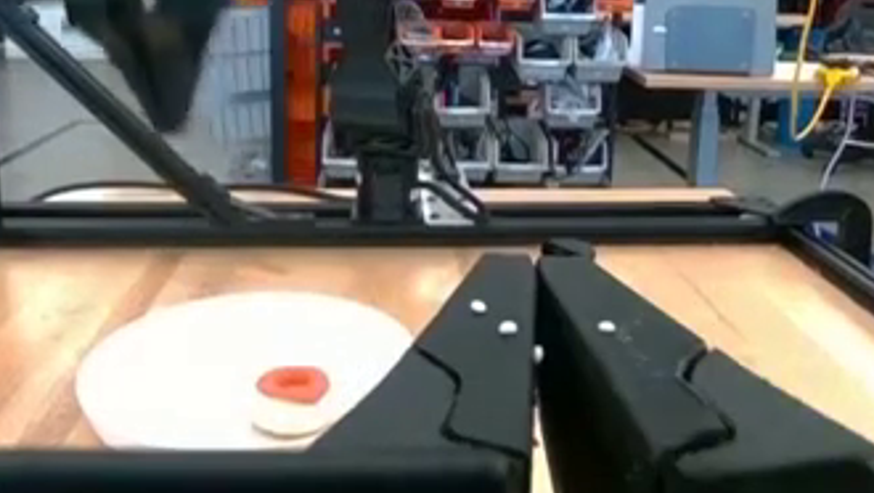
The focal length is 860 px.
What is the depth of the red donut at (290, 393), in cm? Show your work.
Physical span ~ 4.1 cm
Opposite edges: (258, 385), (329, 385)
Span in the image = 329 - 258 = 71 px
Distance = focal length * physical span / span in the image = 860 * 4.1 / 71 = 49.7 cm
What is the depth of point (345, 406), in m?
0.479
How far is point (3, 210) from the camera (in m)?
0.777
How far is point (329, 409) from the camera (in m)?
0.474
